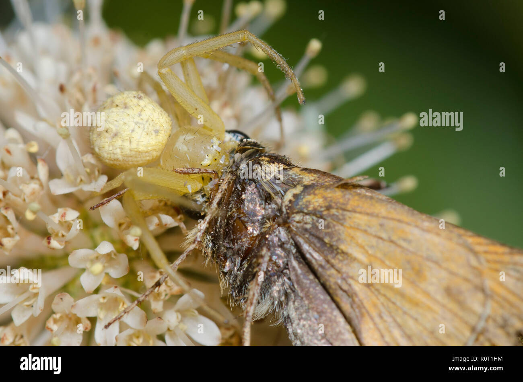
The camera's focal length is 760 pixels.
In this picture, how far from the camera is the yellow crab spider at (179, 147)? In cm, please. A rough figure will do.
approx. 5 cm
